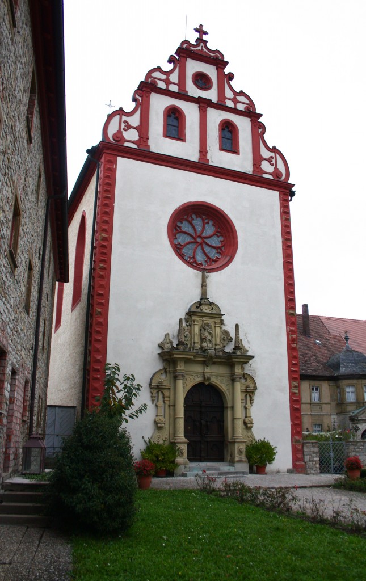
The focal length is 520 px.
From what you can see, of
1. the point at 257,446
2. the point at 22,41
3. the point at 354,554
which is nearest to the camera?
the point at 354,554

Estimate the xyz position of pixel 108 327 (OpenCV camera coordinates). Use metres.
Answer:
(-2.36, 1.18, 16.41)

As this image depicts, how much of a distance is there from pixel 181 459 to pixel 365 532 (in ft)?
28.6

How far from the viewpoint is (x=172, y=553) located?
6.55m

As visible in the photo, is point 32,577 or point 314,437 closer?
point 32,577

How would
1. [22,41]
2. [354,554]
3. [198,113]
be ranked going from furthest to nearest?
[198,113]
[22,41]
[354,554]

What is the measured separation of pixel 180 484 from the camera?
13969mm

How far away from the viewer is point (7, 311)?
844 cm

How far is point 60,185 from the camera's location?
1445 cm

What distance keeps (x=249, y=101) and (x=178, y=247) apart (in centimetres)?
790

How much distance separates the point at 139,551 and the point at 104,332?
10.1 metres

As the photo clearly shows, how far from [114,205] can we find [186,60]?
311 inches

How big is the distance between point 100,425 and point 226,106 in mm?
16536

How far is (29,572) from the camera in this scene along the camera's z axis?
18.4 ft

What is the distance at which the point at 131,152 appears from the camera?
18.6 m

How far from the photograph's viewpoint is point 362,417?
30484 mm

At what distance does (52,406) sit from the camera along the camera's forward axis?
58.5 ft

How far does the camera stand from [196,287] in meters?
18.2

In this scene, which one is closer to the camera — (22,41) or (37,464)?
(22,41)

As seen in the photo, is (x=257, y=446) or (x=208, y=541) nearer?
(x=208, y=541)

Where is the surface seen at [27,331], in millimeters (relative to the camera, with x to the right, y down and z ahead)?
(-3451, 900, 11477)

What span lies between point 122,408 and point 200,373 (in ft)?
15.4

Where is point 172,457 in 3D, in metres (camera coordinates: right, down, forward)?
(-0.33, 5.03, 15.62)
